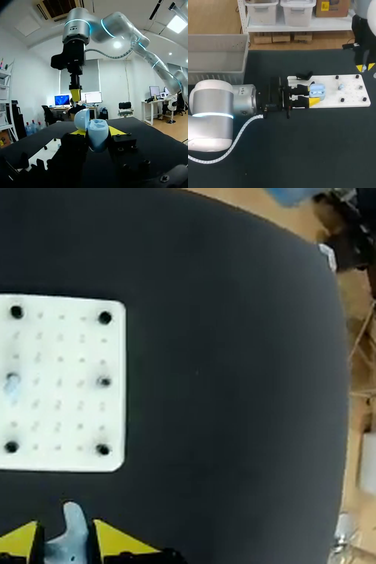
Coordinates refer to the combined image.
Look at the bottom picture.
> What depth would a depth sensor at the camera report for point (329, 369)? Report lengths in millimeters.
Maybe 437 millimetres.
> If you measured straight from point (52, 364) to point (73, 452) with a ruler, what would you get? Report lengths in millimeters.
My estimate is 79 millimetres.
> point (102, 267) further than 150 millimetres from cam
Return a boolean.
True
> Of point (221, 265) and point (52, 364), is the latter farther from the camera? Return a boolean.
False
